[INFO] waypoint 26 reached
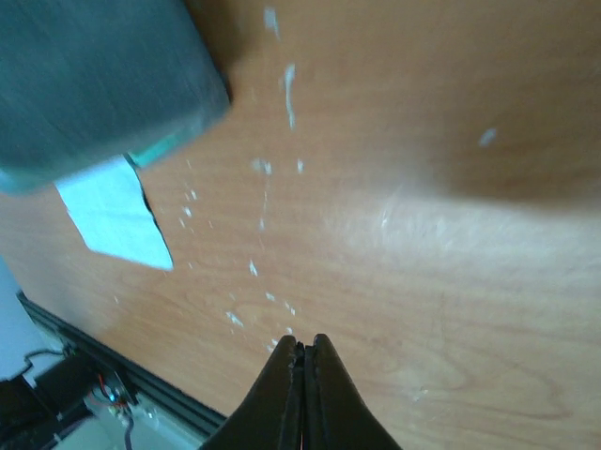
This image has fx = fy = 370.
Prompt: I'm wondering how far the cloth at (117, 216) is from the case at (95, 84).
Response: 16.5 centimetres

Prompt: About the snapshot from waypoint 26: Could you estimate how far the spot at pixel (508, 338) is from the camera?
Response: 11.8 centimetres

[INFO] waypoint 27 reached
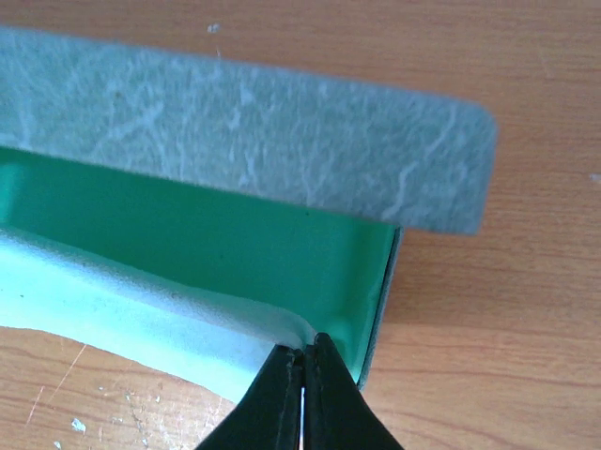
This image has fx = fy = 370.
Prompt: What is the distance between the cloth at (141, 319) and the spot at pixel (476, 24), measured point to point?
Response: 15.0 centimetres

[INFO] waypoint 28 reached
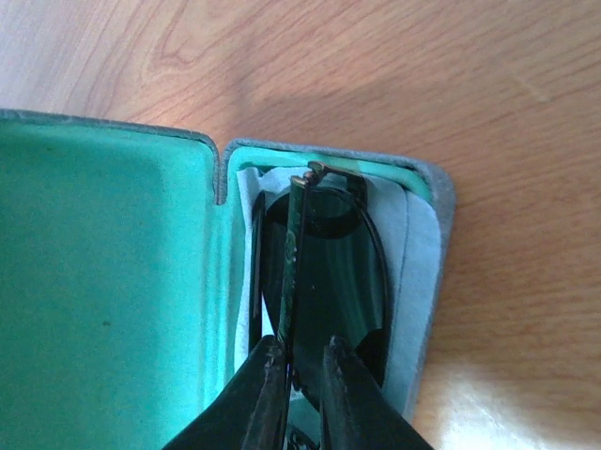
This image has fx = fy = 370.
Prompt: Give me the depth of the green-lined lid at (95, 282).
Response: 9.9 centimetres

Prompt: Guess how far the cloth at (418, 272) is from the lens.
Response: 8.3 centimetres

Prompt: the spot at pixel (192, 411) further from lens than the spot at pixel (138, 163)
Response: yes

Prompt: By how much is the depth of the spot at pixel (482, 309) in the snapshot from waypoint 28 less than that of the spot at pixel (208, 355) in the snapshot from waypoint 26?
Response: 18.9 centimetres

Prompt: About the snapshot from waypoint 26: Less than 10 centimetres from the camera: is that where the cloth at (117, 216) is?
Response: no

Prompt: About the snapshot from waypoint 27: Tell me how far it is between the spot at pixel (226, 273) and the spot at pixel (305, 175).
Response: 9.3 centimetres

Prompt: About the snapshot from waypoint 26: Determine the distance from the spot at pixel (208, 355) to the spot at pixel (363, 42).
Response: 24.5 centimetres

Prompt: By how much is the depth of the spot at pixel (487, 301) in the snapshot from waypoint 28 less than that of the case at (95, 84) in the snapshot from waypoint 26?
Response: 2.0 centimetres

